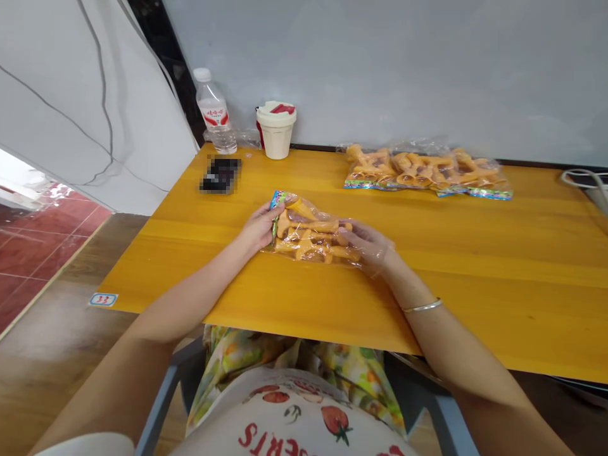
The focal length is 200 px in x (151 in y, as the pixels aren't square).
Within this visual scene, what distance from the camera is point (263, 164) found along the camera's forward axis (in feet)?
1.774

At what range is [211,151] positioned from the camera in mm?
535

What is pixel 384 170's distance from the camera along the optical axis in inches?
19.66

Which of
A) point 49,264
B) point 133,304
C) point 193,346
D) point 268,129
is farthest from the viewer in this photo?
point 49,264

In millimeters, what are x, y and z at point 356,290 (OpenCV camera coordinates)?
(85, 136, 346)

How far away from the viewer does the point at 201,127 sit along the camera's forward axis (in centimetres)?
53.8

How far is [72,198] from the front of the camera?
137.8cm

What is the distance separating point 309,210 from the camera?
384 millimetres

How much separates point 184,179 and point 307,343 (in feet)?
2.044

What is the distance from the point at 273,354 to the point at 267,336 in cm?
4.7

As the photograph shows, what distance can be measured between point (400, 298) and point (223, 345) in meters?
0.426

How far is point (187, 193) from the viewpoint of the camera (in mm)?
433

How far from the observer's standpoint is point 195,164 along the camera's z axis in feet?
1.655

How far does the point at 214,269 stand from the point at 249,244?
7.6 centimetres

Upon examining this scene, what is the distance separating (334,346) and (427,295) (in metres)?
0.316

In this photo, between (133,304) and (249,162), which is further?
(249,162)

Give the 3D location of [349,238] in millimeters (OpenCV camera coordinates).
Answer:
(75, 23, 350)

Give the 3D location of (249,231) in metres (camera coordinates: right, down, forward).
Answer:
(-0.094, 0.009, 0.335)

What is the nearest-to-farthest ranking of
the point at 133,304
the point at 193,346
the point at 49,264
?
1. the point at 133,304
2. the point at 193,346
3. the point at 49,264

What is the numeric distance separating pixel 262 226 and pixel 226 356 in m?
0.408

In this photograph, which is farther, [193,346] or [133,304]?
[193,346]

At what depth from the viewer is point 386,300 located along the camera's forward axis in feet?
1.148

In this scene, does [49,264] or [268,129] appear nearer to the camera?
[268,129]
